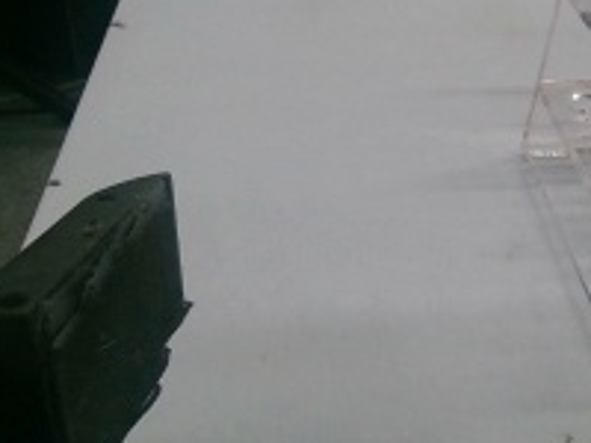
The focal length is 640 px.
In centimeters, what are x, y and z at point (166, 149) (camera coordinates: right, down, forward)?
(-4.8, -2.8, 25.2)

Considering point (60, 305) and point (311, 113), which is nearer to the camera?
point (60, 305)

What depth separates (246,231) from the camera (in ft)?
0.717

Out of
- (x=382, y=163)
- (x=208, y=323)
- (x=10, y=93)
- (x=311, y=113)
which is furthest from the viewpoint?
(x=10, y=93)

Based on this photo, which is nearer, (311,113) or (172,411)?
(172,411)

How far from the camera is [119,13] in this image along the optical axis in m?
0.338

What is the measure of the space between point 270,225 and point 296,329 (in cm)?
4.4

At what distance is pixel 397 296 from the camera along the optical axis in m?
0.196

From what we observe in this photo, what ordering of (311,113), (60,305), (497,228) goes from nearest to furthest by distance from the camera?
(60,305), (497,228), (311,113)

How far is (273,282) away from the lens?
202mm

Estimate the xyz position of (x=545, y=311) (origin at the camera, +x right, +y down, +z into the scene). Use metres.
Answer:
(0.076, 0.027, 0.188)

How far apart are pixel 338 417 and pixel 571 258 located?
0.312 ft

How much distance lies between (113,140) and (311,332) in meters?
0.120

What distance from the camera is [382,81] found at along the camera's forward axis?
11.09 inches

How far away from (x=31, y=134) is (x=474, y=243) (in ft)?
4.610

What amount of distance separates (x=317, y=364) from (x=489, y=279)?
62mm

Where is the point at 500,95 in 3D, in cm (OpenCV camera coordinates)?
(9.0, -5.5, 27.1)

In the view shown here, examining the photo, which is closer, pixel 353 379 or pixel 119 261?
pixel 119 261

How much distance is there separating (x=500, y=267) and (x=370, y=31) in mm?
162

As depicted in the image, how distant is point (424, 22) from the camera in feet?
1.060

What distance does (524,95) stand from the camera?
0.888 ft

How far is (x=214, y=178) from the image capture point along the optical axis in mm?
238

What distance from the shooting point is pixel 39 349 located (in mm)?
66
